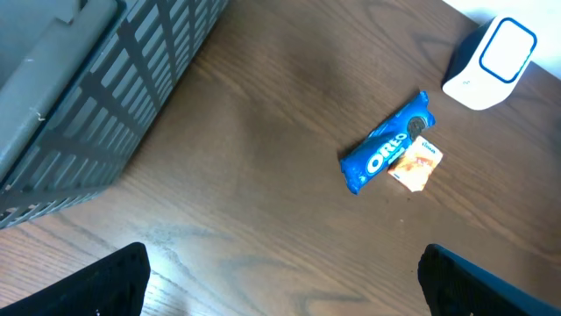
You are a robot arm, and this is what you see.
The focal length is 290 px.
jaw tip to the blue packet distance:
14.2 inches
